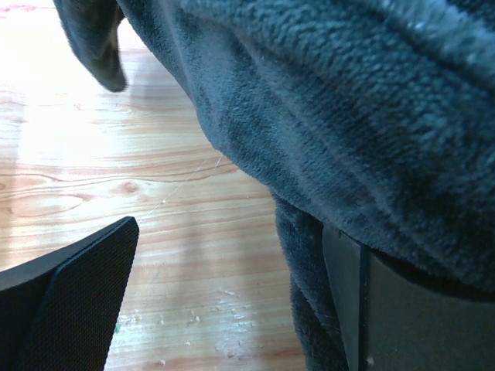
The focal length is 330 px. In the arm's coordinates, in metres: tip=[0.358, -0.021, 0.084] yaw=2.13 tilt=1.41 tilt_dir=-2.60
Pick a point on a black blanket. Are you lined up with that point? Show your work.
Black blanket: at (438, 129)
Spot straight below the gripper: (229, 227)
Error right in the image ~ 0.029 m
Error up in the image ~ -0.022 m, after correcting for the viewing angle (in raw pixels, the point is above the landing spot)
Image right, in the arm's axes = (cos(yaw), sin(yaw)) = (cos(2.13), sin(2.13)) = (-0.531, 0.848)
Image up, in the arm's axes = (-sin(yaw), cos(yaw)) = (-0.848, -0.531)
Move = error right * image right + error up * image up = 0.029 * (-0.531, 0.848) + (-0.022) * (-0.848, -0.531) = (0.003, 0.036) m
Goal = tip + move = (0.358, -0.021) + (0.003, 0.036) = (0.361, 0.015) m
Length of the move = sqrt(0.003**2 + 0.036**2) = 0.036 m
Lined up (within 0.02 m)? 0.036 >= 0.02, so no
